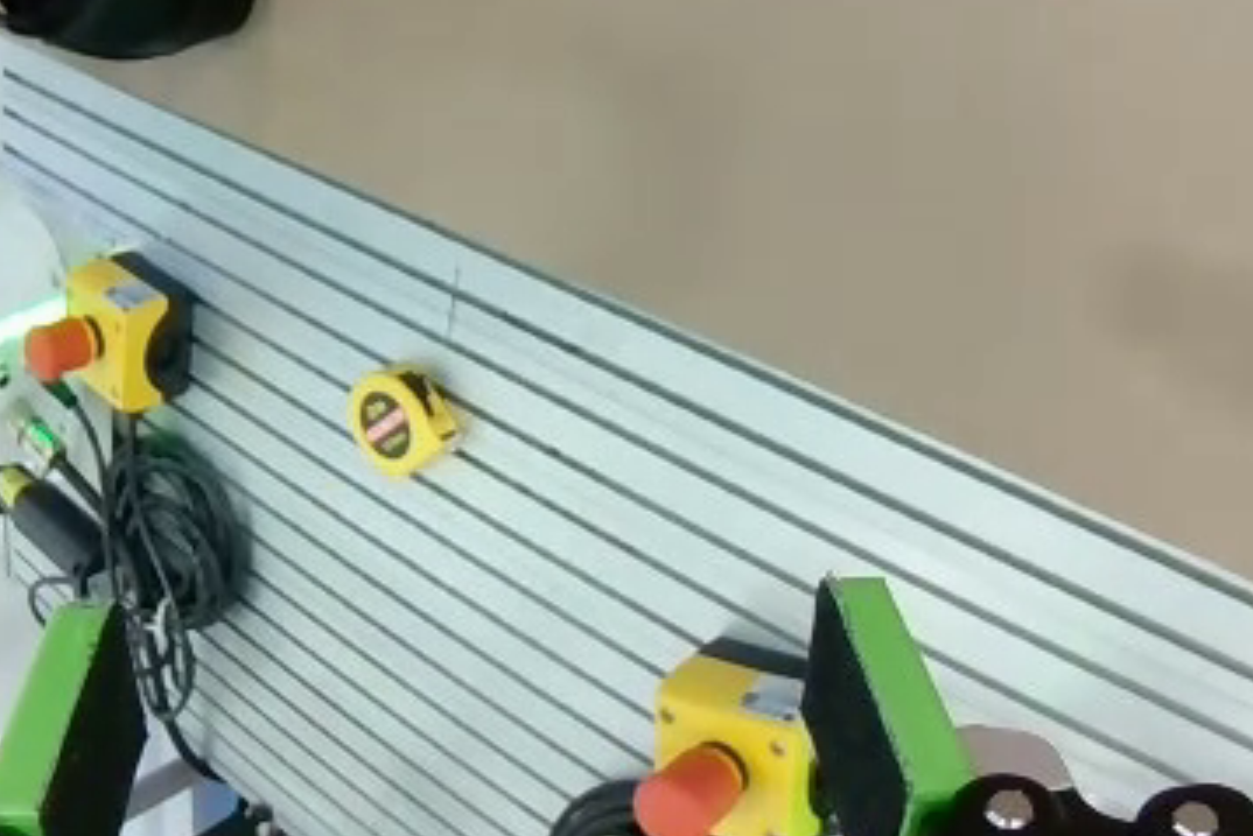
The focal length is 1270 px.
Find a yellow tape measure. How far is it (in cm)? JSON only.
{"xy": [400, 414], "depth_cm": 68.4}
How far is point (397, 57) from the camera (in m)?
0.463
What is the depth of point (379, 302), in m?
0.706
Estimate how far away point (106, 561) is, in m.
0.915
